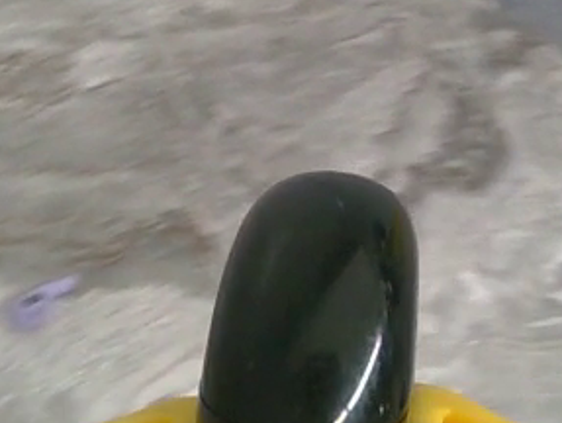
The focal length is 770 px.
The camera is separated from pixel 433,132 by 482 millimeters.
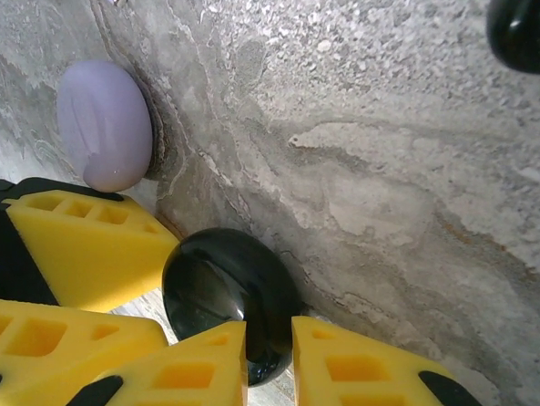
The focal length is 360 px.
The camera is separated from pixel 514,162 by 62 millimeters.
